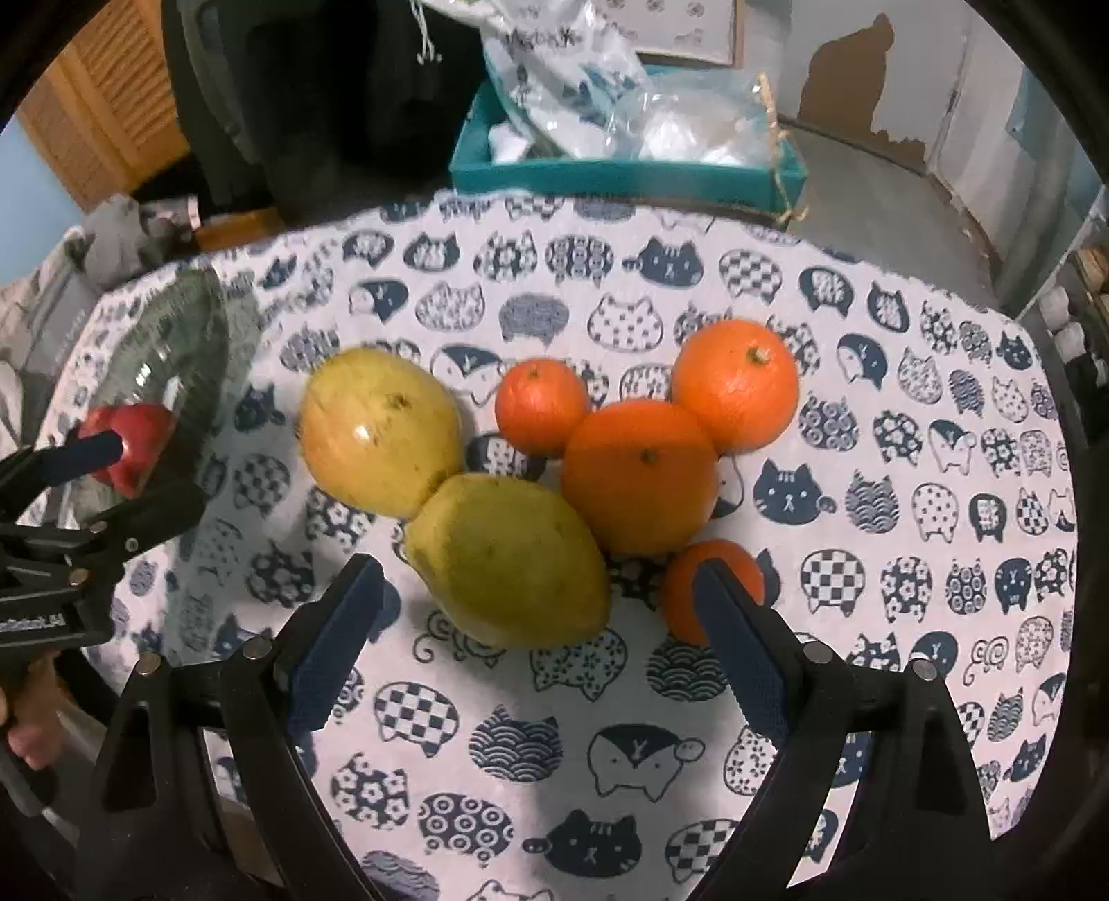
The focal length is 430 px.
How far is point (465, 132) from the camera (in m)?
0.364
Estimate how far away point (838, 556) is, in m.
0.172
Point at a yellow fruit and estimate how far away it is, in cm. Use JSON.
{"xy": [502, 552], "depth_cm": 13.5}
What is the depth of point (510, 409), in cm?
18.6
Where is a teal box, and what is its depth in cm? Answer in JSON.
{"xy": [641, 179], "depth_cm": 32.6}
